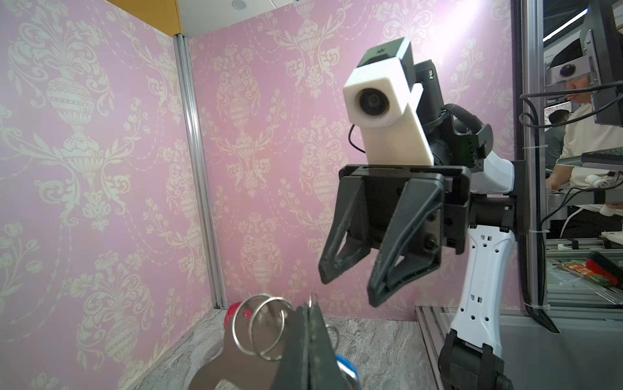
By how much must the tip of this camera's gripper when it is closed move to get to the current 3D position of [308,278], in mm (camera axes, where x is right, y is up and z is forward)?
(-2, -237, 685)

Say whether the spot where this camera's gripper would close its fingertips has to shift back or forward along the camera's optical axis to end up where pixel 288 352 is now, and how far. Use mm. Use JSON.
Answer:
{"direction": "back", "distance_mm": 26}

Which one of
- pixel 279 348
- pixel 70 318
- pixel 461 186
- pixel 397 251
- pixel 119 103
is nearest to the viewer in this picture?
pixel 279 348

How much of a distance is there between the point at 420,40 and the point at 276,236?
0.710 meters

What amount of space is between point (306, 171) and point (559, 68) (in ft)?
2.151

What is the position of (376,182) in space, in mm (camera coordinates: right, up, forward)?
(54, 7, 174)

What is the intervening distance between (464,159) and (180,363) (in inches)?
30.96

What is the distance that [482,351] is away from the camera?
0.335 metres

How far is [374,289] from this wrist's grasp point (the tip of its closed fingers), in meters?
0.040

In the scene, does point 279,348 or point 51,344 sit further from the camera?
point 51,344

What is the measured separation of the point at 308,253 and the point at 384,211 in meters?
0.619

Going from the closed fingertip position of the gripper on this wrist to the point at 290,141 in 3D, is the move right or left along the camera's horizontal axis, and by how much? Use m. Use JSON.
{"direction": "left", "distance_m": 0.059}

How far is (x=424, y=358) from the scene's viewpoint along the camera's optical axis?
0.510 m

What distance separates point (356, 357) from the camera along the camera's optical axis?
1.772 feet

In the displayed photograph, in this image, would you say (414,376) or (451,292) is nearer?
(414,376)

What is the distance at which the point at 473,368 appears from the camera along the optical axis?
0.333 metres

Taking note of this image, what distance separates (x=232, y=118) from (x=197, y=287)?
589mm

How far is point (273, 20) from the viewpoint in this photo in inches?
27.60

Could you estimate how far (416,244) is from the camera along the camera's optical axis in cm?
15.5

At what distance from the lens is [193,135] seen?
80.8cm

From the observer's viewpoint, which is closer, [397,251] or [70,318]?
[397,251]

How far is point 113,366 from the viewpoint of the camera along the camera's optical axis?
535 millimetres

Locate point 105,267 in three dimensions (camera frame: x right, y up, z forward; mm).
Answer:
(-500, -176, 537)

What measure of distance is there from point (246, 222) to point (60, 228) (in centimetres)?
46.3

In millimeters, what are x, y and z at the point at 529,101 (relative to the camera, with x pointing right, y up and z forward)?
(486, 185, 481)

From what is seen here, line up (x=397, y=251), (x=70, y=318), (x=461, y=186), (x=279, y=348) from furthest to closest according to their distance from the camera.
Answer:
(x=70, y=318) → (x=461, y=186) → (x=397, y=251) → (x=279, y=348)

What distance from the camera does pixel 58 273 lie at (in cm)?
45.8
